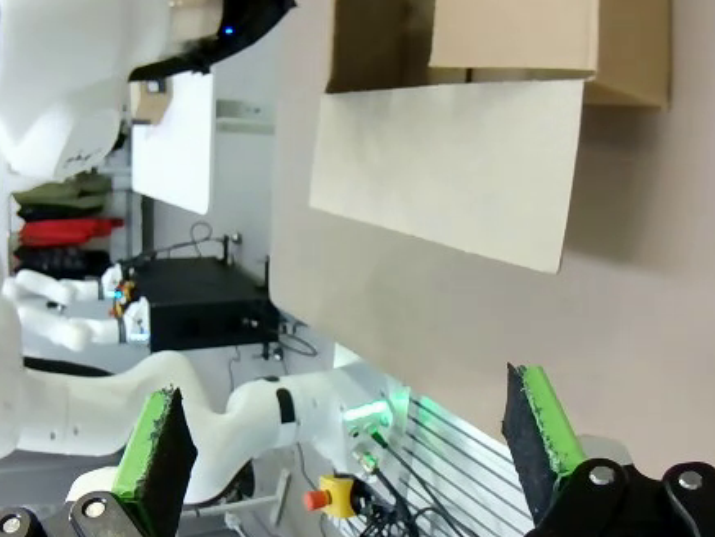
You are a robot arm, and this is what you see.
| depth difference (pixel (310, 380) farther than pixel (506, 297)) | 357 millimeters |
| d(pixel (674, 185), pixel (506, 297)) | 204 millimeters |
| pixel (98, 249)–pixel (152, 64) distance | 3967 millimeters |
| measured distance pixel (310, 380) to pixel (72, 334) | 1941 millimeters |
| measured depth of pixel (72, 334) | 2439 millimeters |
| depth of pixel (149, 0) | 335 millimeters |
| pixel (152, 64) distance to camera | 397 millimeters |
| pixel (98, 249) distance from lens | 3984 millimeters |
